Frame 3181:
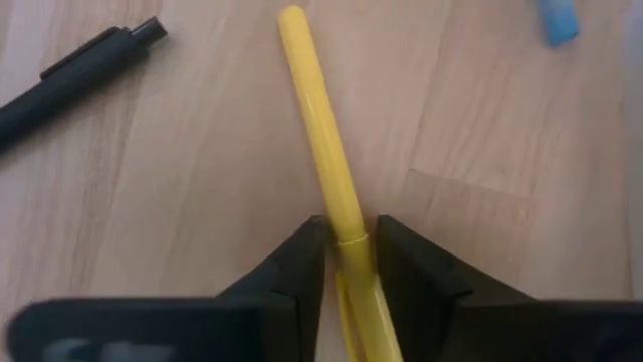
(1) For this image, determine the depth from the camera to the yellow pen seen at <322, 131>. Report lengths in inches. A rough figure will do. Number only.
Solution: 4
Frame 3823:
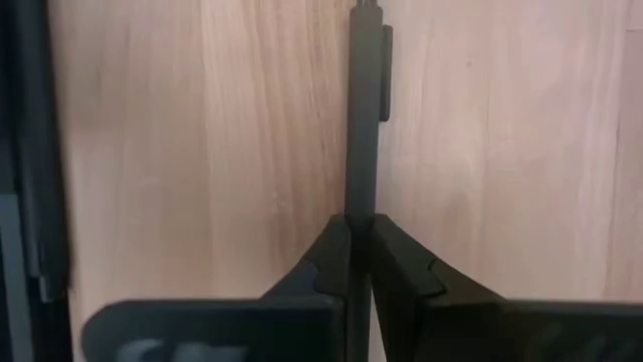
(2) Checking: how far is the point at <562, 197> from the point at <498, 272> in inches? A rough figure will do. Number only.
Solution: 1
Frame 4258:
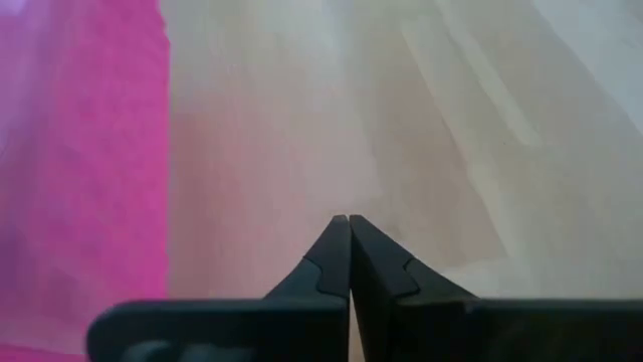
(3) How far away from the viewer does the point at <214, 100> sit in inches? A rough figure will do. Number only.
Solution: 10
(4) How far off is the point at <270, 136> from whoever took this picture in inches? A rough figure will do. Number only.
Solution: 9
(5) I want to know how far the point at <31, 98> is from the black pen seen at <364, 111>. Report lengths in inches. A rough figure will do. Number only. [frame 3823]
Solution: 3
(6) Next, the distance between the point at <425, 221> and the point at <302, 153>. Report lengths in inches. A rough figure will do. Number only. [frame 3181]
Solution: 2
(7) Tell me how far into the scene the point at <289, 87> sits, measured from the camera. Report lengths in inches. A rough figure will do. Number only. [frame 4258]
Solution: 9
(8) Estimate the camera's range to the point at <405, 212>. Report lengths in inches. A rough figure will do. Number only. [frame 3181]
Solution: 4
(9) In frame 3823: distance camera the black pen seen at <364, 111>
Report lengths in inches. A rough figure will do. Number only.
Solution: 3
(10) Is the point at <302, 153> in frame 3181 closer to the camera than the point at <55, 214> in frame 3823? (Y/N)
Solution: N
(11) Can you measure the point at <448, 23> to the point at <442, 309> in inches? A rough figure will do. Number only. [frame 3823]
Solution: 3
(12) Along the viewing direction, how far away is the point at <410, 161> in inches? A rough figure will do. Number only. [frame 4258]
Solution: 8
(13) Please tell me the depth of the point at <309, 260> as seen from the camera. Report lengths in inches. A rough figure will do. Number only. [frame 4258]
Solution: 3
